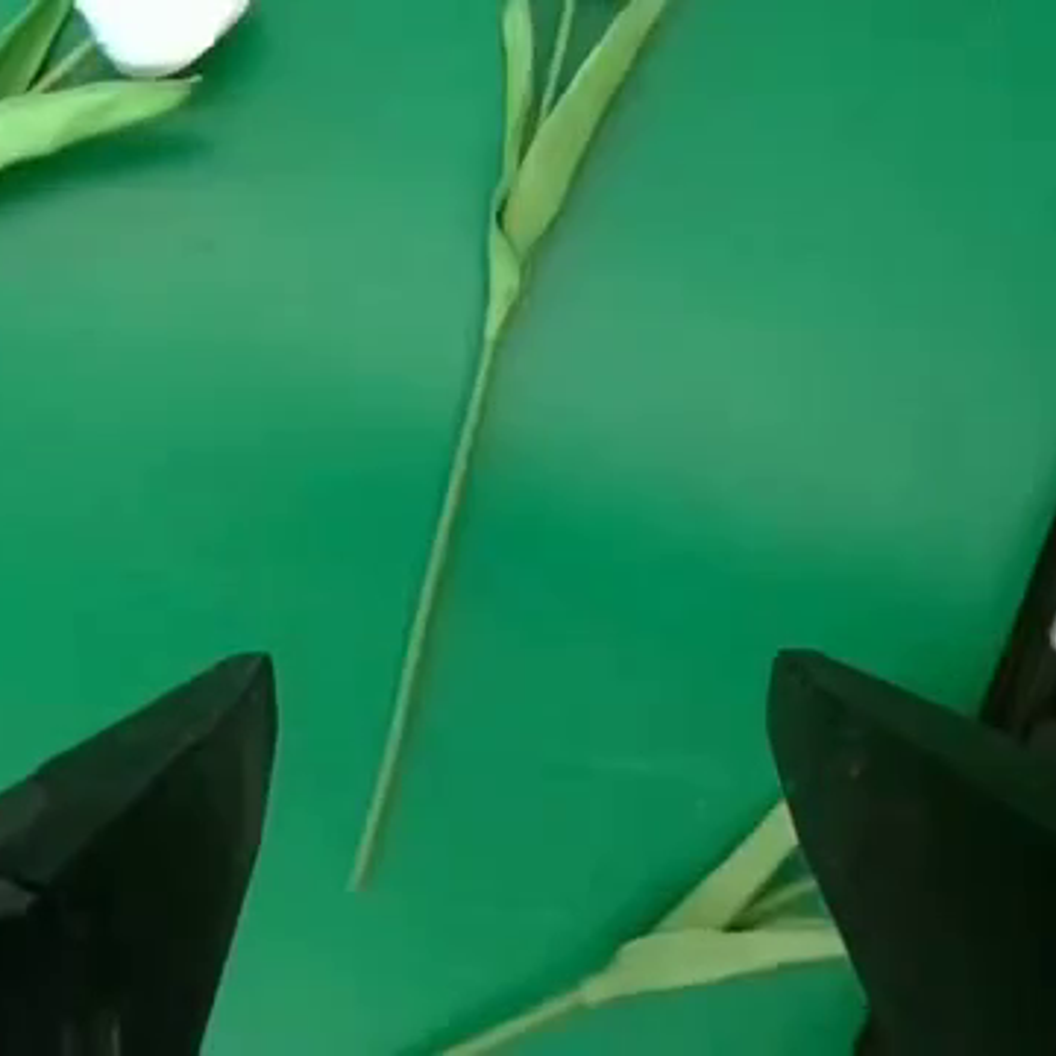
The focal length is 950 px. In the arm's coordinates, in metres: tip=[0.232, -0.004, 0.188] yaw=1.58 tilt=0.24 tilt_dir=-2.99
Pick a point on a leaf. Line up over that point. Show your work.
Leaf: at (561, 136)
Spot straight below the gripper: (501, 499)
Gap right in the picture ≈ 0.018 m
Gap up in the picture ≈ 0.115 m
Picture right, in the arm's axes = (cos(yaw), sin(yaw)) = (cos(1.58), sin(1.58)) = (-0.009, 1.000)
Picture up, in the arm's axes = (-sin(yaw), cos(yaw)) = (-1.000, -0.009)
Move = gap right × picture right + gap up × picture up = 0.018 × (-0.009, 1.000) + 0.115 × (-1.000, -0.009) = (-0.115, 0.017) m
Target = tip + move = (0.232, -0.004) + (-0.115, 0.017) = (0.117, 0.013) m
Length of the move = √((-0.115)² + 0.017²) = 0.116 m
Already lined up (within 0.02 m)? 0.116 ≥ 0.02, so no
